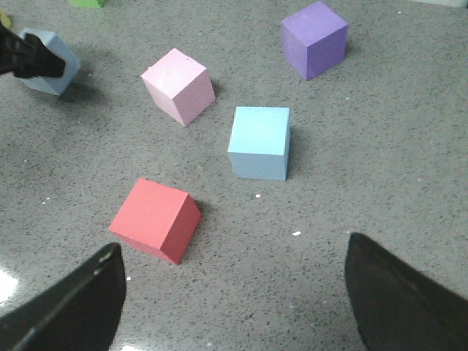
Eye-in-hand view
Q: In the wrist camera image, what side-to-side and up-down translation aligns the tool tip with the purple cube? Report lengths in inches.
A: Correction is 3.8 in to the right and 2.7 in up.
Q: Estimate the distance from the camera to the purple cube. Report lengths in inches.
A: That's 17.5 in.
